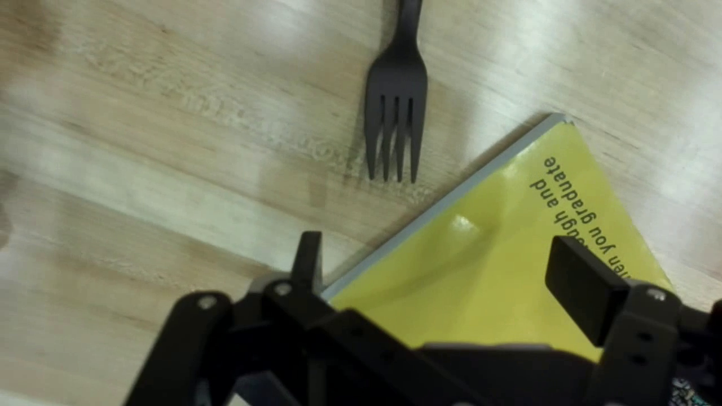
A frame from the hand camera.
I'd like the distance from the camera to the fork at column 396, row 78. Answer: 16.9 centimeters.
depth check: the point at column 444, row 323 vs the point at column 666, row 306, which is farther Answer: The point at column 444, row 323.
Is distance camera to the point at column 571, row 87 smaller than 40 centimeters? Write 1 for yes and 0 for no. Answer: 1
